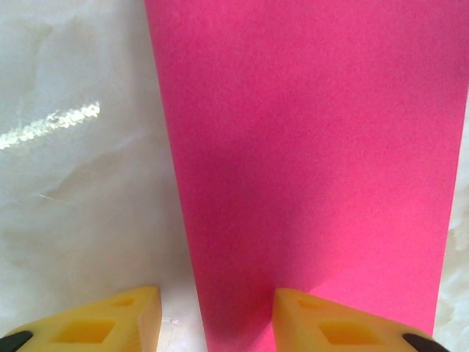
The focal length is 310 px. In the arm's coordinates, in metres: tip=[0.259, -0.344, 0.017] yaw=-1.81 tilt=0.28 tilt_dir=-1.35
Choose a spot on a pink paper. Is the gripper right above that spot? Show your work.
Pink paper: at (314, 110)
Spot straight below the gripper: (216, 299)
Offset right in the picture ≈ 0.026 m
Offset up in the picture ≈ 0.057 m
Picture right, in the arm's axes = (cos(yaw), sin(yaw)) = (cos(-1.81), sin(-1.81)) = (-0.237, -0.972)
Picture up, in the arm's axes = (-sin(yaw), cos(yaw)) = (0.972, -0.237)
Move = offset right × picture right + offset up × picture up = 0.026 × (-0.237, -0.972) + 0.057 × (0.972, -0.237) = (0.049, -0.039) m
Goal = tip + move = (0.259, -0.344) + (0.049, -0.039) = (0.308, -0.383) m
Length of the move = √(0.049² + (-0.039)²) = 0.063 m
Lined up (within 0.02 m)? 0.063 ≥ 0.02, so no
